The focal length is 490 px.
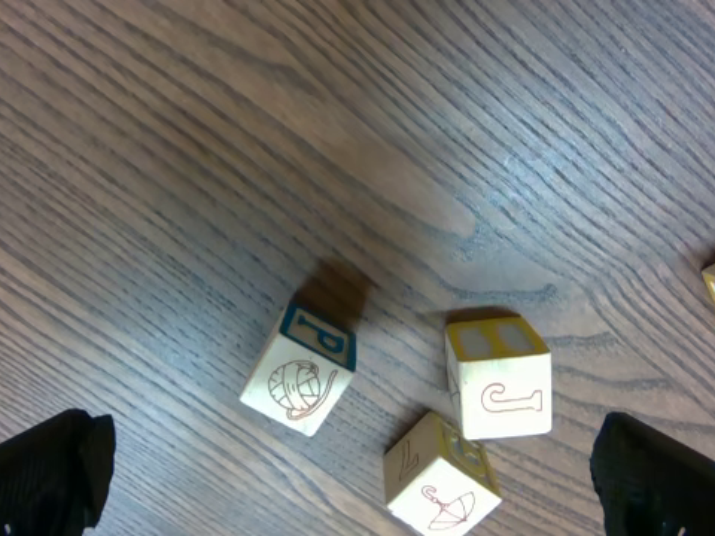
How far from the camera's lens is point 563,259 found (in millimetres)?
179

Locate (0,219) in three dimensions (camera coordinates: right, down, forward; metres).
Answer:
(-0.137, -0.019, 0.177)

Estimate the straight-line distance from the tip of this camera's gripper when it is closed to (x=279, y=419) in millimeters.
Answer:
77

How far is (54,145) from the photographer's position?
16.9 cm

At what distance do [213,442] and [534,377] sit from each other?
0.442 feet

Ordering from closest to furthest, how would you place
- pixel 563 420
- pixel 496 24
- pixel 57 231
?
pixel 496 24
pixel 57 231
pixel 563 420

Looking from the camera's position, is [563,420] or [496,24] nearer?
[496,24]

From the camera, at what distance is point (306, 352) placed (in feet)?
0.520

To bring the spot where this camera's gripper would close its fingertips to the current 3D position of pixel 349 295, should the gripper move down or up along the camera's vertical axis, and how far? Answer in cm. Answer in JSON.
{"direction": "up", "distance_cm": 2.3}

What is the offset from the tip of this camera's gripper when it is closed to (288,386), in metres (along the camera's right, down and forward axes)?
(-0.018, 0.006, 0.067)

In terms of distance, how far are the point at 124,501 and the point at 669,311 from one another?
0.802 ft

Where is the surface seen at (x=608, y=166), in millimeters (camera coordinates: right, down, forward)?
(86, -35, 169)

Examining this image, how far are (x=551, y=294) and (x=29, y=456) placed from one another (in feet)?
0.549

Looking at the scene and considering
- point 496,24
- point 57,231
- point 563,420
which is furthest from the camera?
point 563,420

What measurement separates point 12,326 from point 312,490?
0.145 m

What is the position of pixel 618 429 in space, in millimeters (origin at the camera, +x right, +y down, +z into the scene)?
(45, 28, 85)

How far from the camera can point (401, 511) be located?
17.8 cm

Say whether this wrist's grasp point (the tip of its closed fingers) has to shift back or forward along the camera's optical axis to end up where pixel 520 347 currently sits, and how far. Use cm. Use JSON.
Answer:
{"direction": "forward", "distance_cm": 6.8}

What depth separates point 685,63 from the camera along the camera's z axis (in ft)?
0.521

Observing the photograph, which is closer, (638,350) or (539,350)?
(539,350)

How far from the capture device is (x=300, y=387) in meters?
0.162

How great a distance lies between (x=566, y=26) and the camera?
15.6 centimetres

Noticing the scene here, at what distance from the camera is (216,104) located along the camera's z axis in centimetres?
16.5

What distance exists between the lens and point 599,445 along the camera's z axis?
9.0 cm

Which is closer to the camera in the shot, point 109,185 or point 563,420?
point 109,185

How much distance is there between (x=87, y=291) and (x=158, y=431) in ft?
0.223

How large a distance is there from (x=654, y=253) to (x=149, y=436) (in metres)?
0.214
